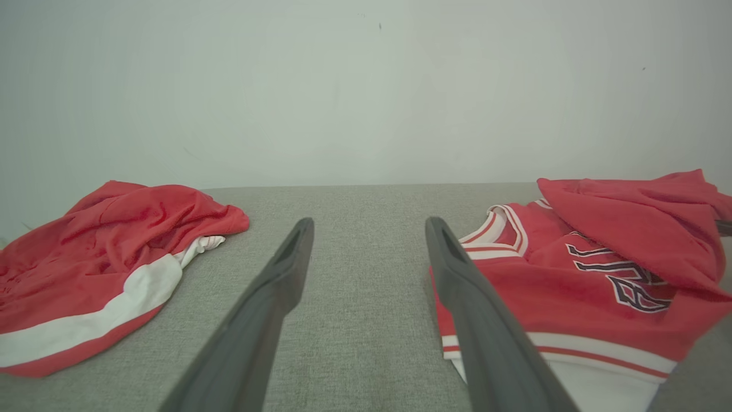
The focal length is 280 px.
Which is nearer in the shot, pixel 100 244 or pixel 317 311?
pixel 317 311

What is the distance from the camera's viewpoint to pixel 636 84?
56.6 centimetres

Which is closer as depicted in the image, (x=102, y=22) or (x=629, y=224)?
(x=629, y=224)

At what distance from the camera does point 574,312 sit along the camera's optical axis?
0.201 m

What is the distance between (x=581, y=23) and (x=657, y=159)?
1.349ft

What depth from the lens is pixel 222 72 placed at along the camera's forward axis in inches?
20.58

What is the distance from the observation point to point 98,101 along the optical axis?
0.533 metres

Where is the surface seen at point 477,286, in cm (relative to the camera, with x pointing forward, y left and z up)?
(7.6, -3.1, -1.9)

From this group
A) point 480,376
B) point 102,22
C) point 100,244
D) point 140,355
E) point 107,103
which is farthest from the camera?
point 107,103

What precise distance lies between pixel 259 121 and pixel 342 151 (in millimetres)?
183

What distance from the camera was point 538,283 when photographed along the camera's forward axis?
8.37 inches

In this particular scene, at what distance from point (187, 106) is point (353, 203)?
426mm

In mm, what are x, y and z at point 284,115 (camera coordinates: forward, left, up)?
(566, 166, 214)

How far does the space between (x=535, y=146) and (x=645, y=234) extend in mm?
440

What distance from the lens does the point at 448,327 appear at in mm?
207

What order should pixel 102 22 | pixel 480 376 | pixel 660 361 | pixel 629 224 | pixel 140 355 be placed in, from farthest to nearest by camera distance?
pixel 102 22, pixel 629 224, pixel 140 355, pixel 660 361, pixel 480 376

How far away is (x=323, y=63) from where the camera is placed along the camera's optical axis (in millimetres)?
525

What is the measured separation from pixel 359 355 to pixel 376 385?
0.077 ft

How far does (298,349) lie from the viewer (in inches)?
8.12

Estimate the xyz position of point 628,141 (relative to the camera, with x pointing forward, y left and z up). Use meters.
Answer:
(0.625, -0.624, 0.184)

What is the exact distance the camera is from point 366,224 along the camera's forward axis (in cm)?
34.3

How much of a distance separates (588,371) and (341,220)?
272 millimetres
